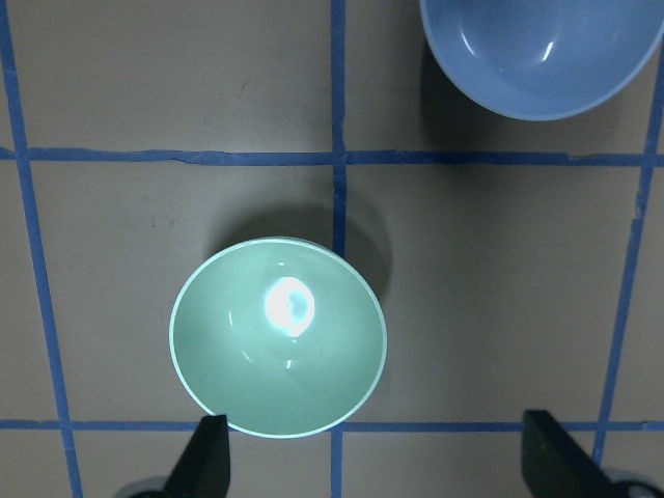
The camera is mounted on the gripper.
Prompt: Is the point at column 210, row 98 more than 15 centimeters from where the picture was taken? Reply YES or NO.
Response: YES

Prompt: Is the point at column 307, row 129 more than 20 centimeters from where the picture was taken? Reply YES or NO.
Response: YES

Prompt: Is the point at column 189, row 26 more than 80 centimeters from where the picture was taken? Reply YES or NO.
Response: NO

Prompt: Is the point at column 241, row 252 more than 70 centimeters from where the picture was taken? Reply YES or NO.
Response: NO

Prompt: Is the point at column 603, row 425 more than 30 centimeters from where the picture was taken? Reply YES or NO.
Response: YES

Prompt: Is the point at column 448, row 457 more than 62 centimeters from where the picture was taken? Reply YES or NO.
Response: NO

